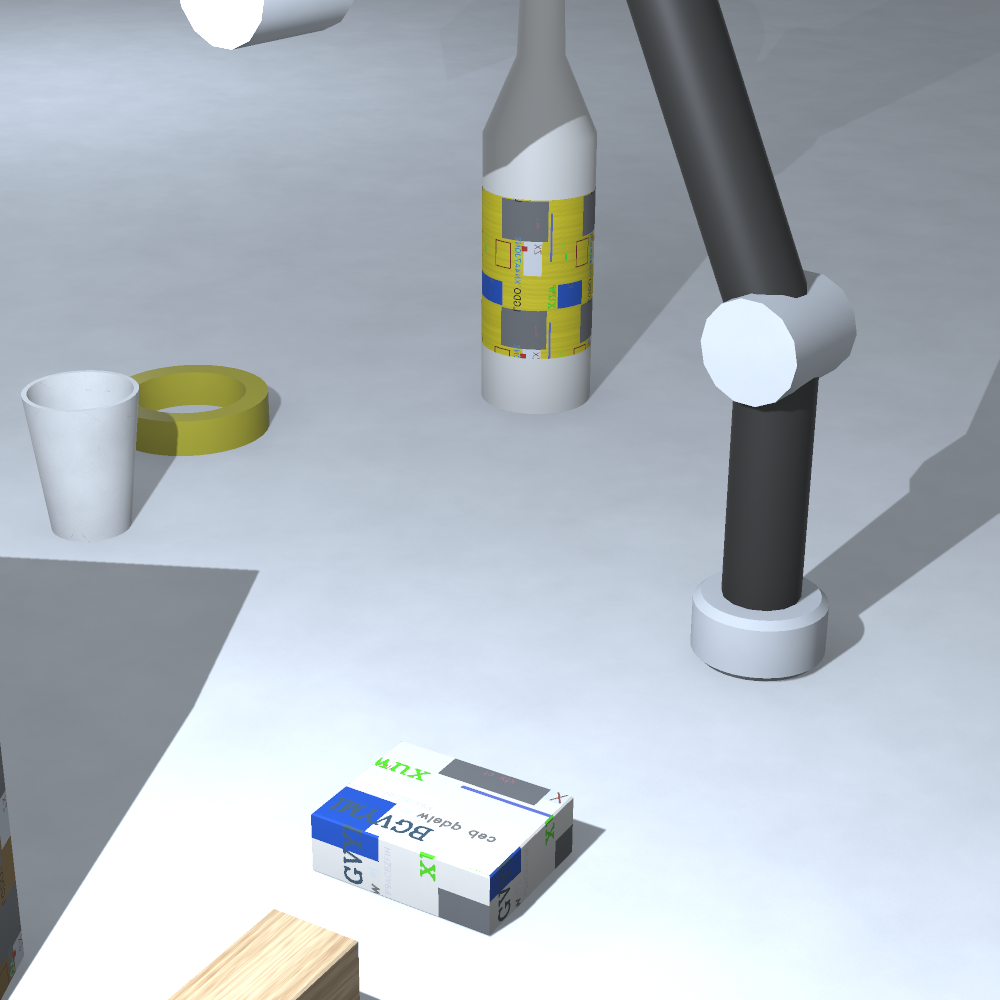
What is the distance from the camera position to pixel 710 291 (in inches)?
62.44

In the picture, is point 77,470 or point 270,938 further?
point 77,470

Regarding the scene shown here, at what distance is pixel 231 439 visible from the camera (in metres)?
1.273

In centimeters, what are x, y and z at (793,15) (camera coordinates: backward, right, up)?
(-270.6, 40.6, 67.1)

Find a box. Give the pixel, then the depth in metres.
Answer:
[443, 836], 0.820 metres

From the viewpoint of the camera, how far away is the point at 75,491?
3.706ft

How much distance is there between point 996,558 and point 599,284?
1.804 feet

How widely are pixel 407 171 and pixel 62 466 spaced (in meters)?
0.872

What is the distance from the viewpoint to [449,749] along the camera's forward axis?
93.9 cm

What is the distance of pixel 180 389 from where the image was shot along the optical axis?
4.401ft

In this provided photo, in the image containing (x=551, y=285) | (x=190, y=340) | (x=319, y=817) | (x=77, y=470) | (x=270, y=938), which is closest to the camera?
(x=270, y=938)

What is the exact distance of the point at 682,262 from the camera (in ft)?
5.437

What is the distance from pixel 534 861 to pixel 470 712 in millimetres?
154

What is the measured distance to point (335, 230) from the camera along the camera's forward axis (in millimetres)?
1736

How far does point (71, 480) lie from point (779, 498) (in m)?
0.416

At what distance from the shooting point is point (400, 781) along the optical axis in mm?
858

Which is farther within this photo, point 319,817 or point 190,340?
point 190,340

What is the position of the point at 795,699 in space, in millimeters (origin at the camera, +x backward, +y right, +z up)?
(-986, 149, -101)
